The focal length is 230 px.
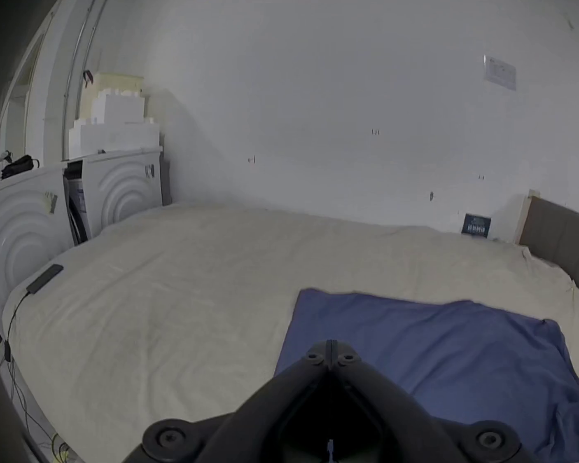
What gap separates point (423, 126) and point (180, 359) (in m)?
1.272

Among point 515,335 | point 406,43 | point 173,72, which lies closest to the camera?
point 515,335

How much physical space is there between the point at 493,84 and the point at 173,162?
77.05 inches

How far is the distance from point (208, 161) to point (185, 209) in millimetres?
362

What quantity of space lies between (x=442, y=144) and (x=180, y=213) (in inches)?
52.59

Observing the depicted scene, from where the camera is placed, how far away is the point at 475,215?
0.980 metres

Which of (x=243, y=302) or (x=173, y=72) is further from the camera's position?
(x=173, y=72)

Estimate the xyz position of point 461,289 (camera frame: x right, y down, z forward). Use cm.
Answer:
(47.6, 16.4, 51.6)

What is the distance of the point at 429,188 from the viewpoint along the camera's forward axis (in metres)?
1.025

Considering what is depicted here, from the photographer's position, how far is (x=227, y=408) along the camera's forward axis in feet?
0.857

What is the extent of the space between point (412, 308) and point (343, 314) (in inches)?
6.45

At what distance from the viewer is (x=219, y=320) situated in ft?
1.430

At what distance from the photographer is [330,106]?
1052mm

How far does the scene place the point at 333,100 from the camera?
103.7cm

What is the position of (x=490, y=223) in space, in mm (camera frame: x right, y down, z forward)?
(1102, -60, 959)

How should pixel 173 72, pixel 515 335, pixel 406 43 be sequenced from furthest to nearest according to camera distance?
pixel 173 72
pixel 406 43
pixel 515 335

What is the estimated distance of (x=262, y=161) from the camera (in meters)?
1.242

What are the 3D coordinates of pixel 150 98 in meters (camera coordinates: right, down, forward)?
(-1.034, -0.935, 1.330)

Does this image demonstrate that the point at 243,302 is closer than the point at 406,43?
Yes

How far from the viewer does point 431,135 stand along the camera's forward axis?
0.945 m

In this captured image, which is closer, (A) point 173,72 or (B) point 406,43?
(B) point 406,43

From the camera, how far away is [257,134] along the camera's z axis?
47.44 inches

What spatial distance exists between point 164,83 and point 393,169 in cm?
157.7
